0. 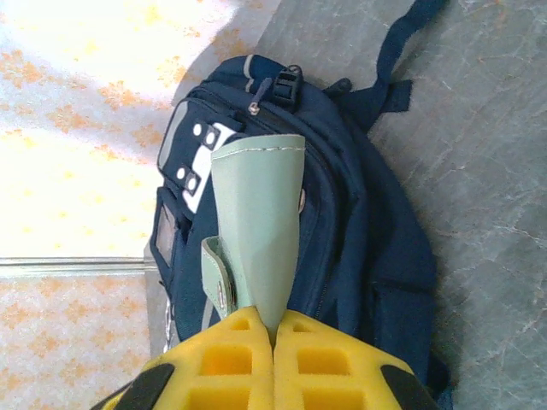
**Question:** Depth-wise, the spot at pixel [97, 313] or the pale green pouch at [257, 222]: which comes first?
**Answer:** the pale green pouch at [257, 222]

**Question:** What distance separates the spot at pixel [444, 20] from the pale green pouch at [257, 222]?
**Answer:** 25.8 cm

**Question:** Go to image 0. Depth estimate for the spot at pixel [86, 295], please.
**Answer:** 86.6 cm

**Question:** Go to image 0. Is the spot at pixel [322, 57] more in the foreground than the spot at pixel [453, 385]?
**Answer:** nope

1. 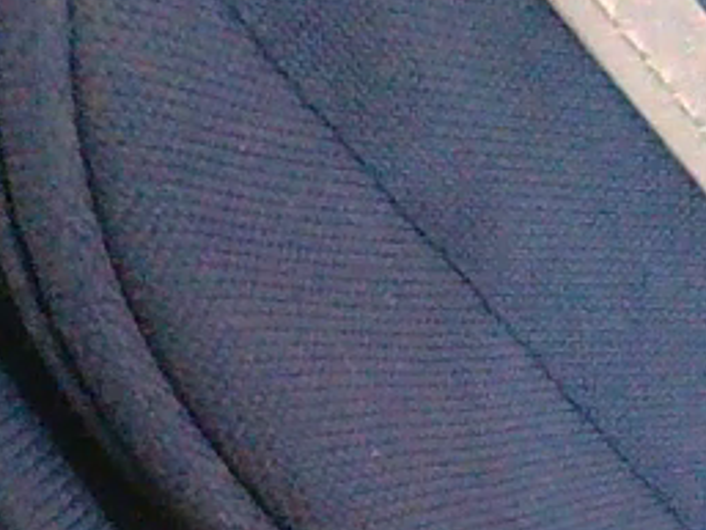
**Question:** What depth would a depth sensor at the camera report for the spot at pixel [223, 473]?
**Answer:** 7.7 cm

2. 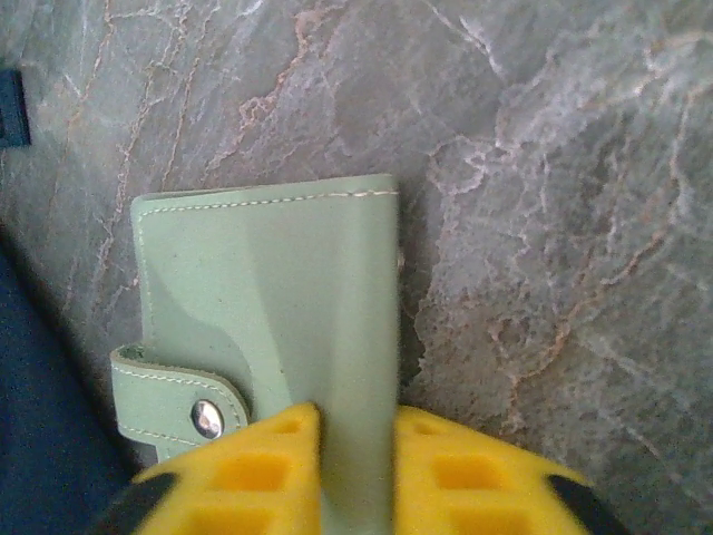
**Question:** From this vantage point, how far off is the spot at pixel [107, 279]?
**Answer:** 14.0 cm

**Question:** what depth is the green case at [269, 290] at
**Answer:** 9.3 cm

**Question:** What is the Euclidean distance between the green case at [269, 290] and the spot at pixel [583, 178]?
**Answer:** 6.3 cm

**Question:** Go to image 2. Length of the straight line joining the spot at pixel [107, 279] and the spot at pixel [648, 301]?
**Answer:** 14.7 cm

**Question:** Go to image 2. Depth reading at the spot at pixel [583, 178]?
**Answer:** 7.1 cm

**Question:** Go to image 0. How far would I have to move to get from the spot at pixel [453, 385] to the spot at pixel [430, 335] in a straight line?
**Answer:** 4.4 cm

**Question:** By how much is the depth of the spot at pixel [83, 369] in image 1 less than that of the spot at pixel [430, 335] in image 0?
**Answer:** 14.0 cm

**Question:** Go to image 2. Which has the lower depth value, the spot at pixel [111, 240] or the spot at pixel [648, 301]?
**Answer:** the spot at pixel [648, 301]

